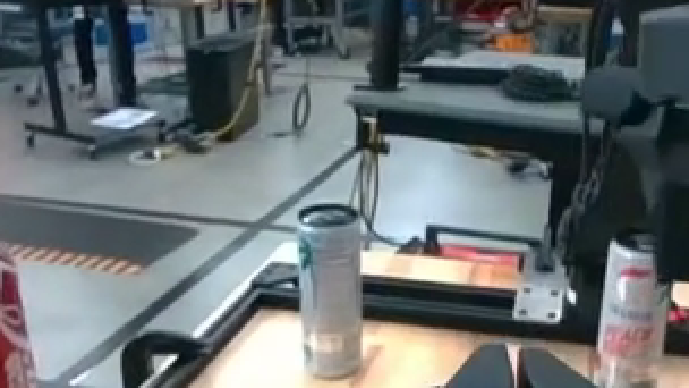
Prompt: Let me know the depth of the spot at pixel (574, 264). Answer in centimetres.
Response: about 72.4 centimetres

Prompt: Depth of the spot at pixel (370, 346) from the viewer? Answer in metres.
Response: about 0.740 metres

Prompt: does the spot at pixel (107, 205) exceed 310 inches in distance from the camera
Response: no

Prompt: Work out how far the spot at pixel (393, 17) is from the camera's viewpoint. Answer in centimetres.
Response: about 120.5 centimetres

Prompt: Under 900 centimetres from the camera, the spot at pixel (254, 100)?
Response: yes

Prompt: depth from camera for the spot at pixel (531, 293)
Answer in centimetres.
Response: about 78.8 centimetres

